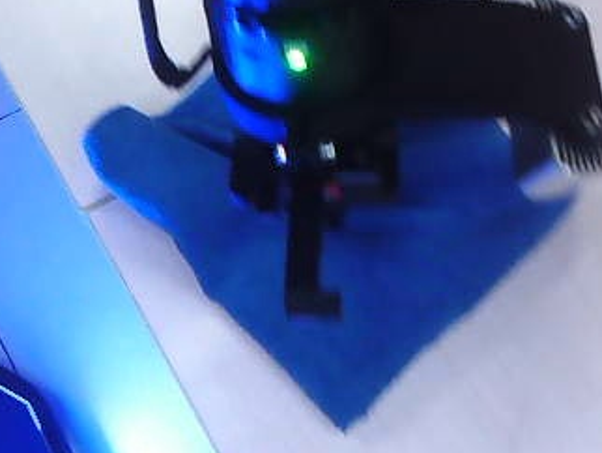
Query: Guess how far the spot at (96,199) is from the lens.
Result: It's about 37.7 cm away.
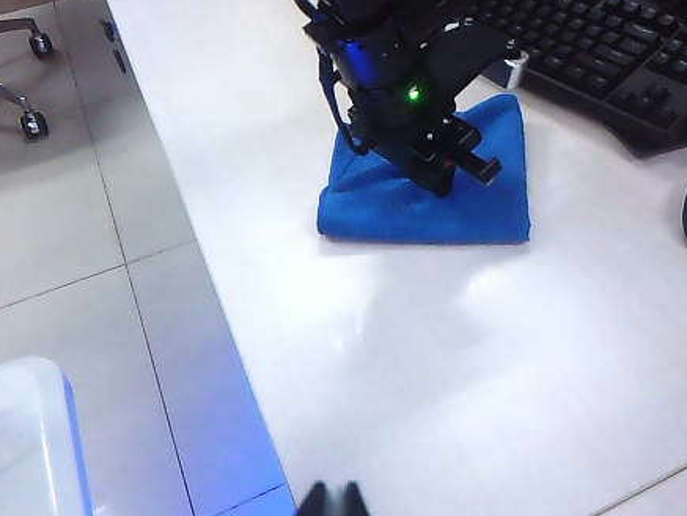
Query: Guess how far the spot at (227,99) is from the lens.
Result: It's about 71.7 cm away.
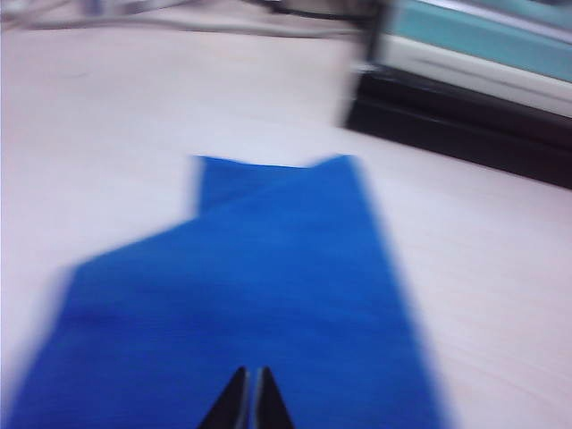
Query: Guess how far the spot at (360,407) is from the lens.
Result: It's about 17.3 cm away.
